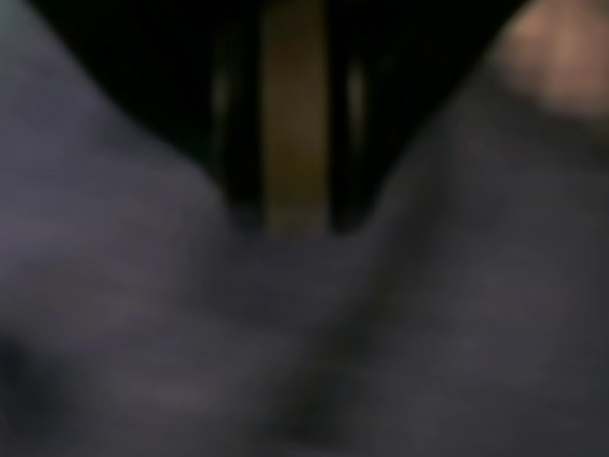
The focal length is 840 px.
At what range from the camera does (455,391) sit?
276 mm

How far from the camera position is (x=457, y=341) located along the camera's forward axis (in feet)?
0.878

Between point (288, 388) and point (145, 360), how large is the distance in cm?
4.3

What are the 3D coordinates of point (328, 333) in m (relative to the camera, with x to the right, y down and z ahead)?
(0.007, 0.030, 0.251)

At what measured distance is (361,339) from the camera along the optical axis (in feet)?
0.843

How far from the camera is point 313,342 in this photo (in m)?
0.251

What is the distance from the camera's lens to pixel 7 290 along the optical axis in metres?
0.221

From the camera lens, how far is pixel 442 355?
0.268 metres

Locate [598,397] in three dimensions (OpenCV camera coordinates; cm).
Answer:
(9.8, 5.5, 29.7)

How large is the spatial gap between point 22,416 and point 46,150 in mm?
74

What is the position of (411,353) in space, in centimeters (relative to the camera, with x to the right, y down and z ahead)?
(3.2, 3.7, 26.4)

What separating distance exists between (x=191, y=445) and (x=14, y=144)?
0.101m

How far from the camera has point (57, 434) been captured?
24.2 centimetres

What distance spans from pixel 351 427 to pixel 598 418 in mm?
91

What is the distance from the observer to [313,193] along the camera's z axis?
9.8 centimetres

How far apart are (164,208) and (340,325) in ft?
0.212

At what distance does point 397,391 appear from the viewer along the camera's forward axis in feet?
0.880
